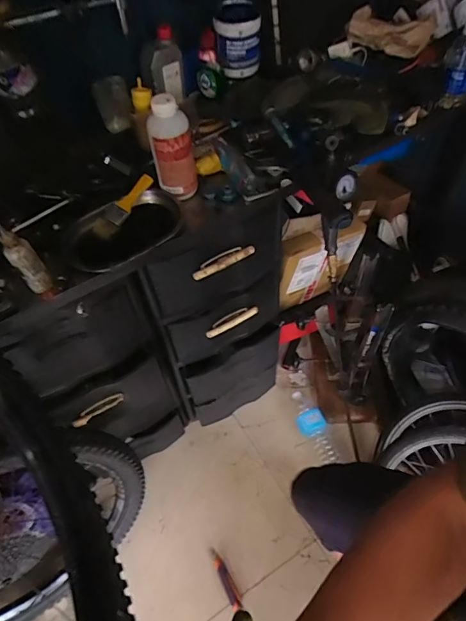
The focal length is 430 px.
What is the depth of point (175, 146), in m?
0.729
